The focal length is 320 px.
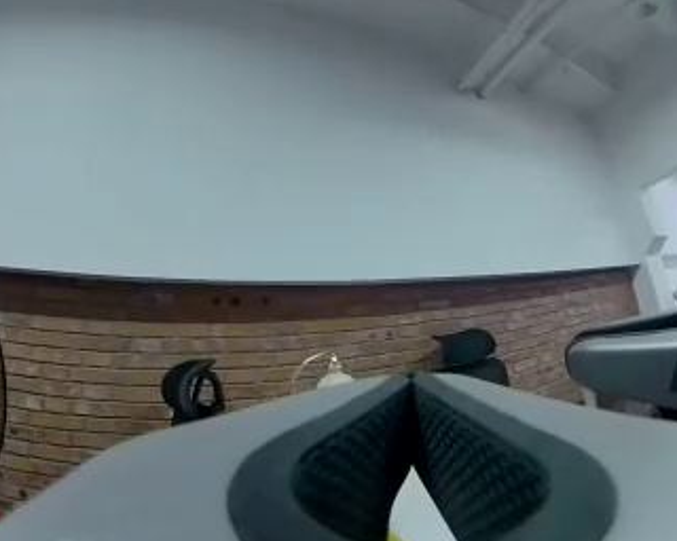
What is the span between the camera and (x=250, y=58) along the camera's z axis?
4.699 ft

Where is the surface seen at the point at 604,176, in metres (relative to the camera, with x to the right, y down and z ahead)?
(2.454, -0.841, 2.246)

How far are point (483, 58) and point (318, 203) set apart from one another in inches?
64.30

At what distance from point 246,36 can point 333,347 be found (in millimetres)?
1615

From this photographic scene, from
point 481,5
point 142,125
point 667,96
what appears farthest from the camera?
point 667,96

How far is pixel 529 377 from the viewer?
158.2 centimetres

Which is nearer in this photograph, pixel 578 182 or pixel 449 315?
pixel 449 315

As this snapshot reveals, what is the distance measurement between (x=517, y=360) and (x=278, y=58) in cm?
209.3

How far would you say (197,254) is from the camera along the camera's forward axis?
1.176 meters

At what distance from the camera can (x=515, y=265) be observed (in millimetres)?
1600

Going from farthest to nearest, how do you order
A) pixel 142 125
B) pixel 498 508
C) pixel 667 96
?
pixel 667 96 → pixel 142 125 → pixel 498 508

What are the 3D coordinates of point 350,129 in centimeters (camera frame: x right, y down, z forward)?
(3.9, -69.9, 151.1)

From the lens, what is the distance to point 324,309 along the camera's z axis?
1.386 metres

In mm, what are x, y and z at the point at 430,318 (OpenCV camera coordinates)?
(436, 238, 1508)

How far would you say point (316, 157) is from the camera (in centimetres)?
141.6

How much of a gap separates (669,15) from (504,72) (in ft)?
5.749

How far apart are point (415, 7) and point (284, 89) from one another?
3.581 ft

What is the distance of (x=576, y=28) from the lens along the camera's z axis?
1583mm

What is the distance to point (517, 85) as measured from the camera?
2.163 meters

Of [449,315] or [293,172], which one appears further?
[449,315]

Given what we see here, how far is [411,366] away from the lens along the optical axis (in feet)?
4.668

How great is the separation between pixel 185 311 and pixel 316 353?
0.534 m

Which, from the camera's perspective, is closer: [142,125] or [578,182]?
[142,125]
